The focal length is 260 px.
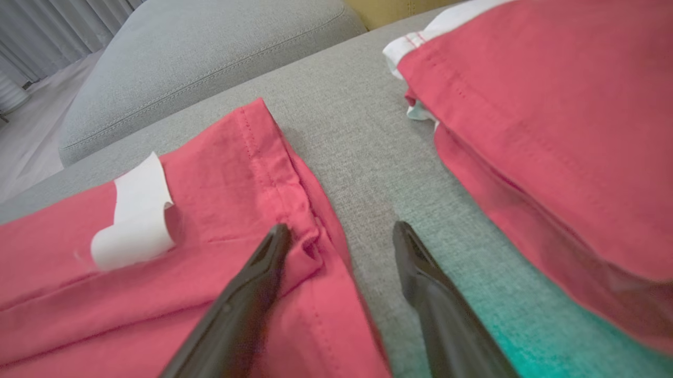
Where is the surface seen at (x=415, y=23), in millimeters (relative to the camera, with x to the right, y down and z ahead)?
(73, -175, 238)

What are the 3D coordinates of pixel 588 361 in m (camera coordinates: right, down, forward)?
(0.067, 0.041, 0.065)

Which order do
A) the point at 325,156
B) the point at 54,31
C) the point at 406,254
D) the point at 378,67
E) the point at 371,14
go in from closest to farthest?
the point at 406,254 < the point at 325,156 < the point at 378,67 < the point at 371,14 < the point at 54,31

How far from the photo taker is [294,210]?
10.7 cm

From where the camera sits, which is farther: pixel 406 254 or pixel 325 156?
pixel 325 156

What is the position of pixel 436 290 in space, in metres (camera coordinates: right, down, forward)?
(0.028, 0.023, 0.072)

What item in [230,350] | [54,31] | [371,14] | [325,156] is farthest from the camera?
[54,31]

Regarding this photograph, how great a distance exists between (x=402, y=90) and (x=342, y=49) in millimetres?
111

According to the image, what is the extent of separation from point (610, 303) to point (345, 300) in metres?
0.07

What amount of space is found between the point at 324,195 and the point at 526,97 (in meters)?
0.08

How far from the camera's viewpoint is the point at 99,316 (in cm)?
9.6

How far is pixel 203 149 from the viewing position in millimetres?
128

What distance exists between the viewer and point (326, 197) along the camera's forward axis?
112 mm

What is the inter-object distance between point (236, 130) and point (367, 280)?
10.0cm

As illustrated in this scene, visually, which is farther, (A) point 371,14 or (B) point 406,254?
(A) point 371,14

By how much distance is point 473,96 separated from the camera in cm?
9.4

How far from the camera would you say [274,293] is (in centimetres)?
8.7

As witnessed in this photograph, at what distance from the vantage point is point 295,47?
391mm

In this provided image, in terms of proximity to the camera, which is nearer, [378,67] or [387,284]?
[387,284]

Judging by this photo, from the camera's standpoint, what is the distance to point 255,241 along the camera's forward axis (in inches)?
4.07

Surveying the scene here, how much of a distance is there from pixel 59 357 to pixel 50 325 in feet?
0.04

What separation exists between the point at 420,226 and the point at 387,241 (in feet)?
0.04

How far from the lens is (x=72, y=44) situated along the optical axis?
8.198 feet
